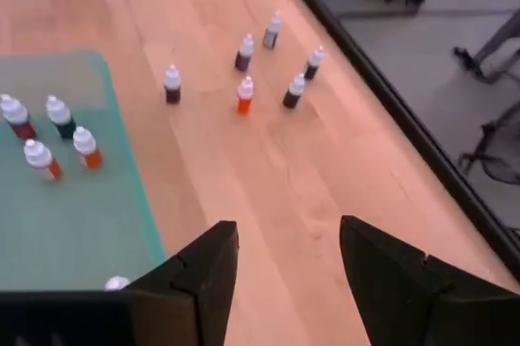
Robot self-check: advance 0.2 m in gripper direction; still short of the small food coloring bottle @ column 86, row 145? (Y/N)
N.
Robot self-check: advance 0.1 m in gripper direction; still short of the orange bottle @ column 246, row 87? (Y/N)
Y.
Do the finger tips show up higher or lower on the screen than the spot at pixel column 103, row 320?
Higher.
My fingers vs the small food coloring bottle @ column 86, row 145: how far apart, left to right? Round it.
6 in to the left.
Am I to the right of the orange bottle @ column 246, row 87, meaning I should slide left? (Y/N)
Y.
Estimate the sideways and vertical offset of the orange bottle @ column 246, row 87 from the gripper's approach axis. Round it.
1 in to the left; 1 in up.
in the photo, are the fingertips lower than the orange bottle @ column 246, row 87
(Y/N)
Y.
